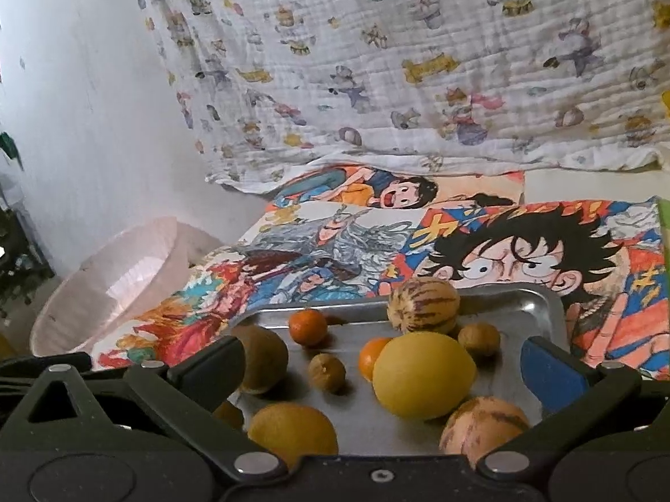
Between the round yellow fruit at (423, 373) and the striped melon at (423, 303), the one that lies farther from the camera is the striped melon.
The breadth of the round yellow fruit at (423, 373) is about 61mm.
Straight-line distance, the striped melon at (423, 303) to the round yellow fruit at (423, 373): 67mm.
